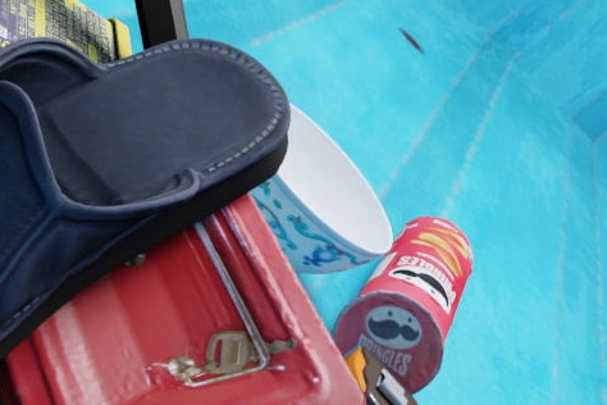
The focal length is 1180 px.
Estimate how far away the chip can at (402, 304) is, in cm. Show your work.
Edges: (453, 223), (378, 360)
True size parallel to the image plane ~ 11.7 cm
Size in pixels = sqrt((453 - 378)**2 + (360 - 223)**2) = 156 px
Distance = focal length * true size / size in pixels = 1180 * 11.7 / 156 = 88.5 cm
